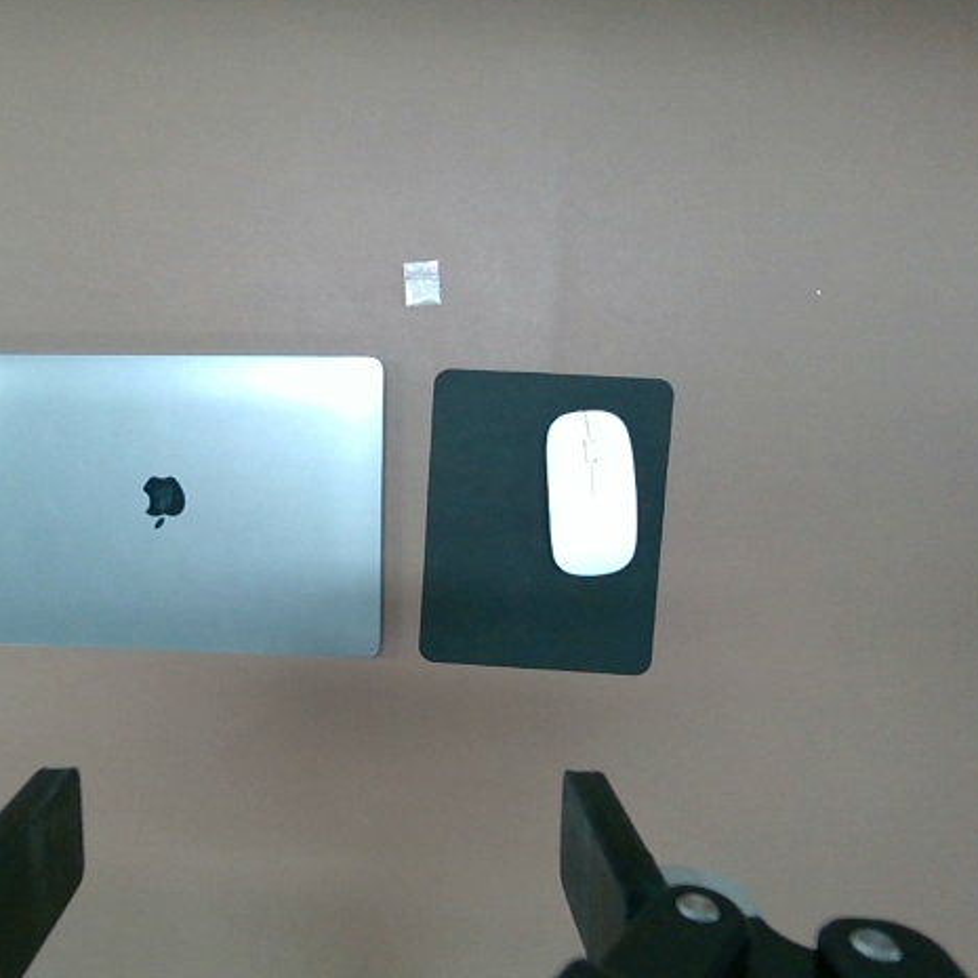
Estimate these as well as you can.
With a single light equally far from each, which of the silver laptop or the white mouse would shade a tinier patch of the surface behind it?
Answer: the white mouse
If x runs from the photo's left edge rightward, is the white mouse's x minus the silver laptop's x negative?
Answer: no
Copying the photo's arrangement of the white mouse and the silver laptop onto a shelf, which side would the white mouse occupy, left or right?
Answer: right
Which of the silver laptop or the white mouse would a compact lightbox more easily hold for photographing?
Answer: the white mouse
